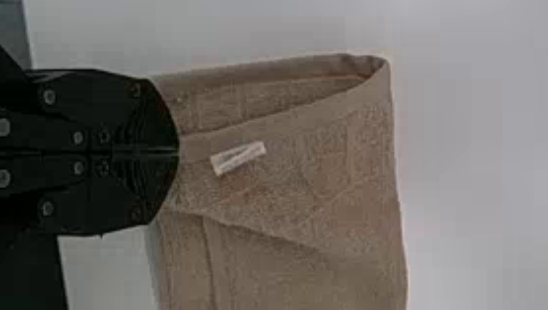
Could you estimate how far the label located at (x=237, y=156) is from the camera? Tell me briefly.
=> I'd estimate 0.24 metres.
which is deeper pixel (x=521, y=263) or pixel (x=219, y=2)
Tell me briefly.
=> Pixel (x=521, y=263) is more distant.
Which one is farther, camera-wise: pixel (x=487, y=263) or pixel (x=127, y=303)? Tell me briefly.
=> Pixel (x=487, y=263) is further away.
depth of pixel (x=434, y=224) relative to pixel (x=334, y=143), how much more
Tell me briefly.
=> 0.08 metres behind.
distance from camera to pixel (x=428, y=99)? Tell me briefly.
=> 0.31 metres.
